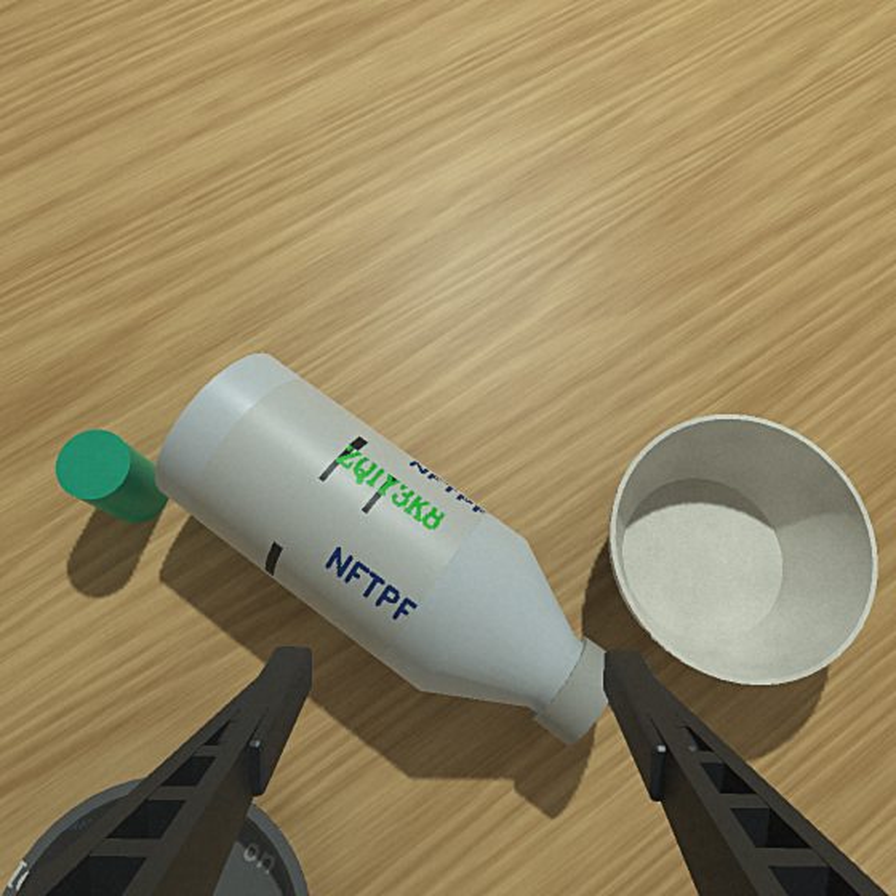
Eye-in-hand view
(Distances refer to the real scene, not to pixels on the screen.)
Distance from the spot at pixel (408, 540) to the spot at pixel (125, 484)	3.7 inches
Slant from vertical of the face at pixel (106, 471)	90 degrees
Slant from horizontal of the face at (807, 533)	67 degrees
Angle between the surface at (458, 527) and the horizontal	32 degrees
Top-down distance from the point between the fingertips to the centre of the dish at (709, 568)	4.1 inches
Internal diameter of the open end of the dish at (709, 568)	3.3 inches
